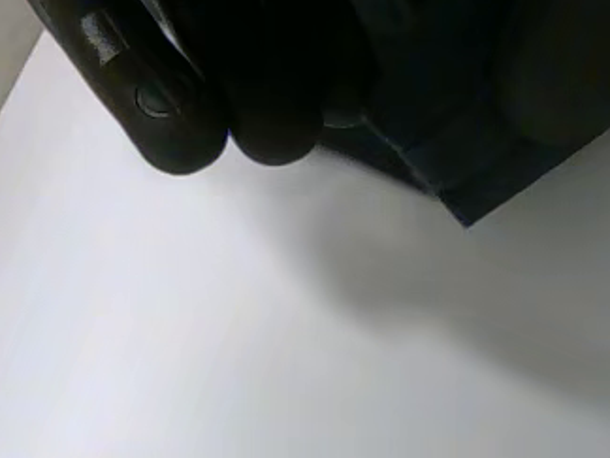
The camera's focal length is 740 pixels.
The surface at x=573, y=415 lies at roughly 185 mm from the camera.
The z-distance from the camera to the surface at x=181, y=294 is 295 mm.
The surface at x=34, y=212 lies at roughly 410 mm from the camera.
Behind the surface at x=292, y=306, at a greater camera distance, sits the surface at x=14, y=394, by 93 mm.
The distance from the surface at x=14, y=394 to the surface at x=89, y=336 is 52 mm.
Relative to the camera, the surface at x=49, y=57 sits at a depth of 478 mm.
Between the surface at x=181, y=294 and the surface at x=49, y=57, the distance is 256 mm.
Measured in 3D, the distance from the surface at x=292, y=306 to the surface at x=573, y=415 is 101 mm.
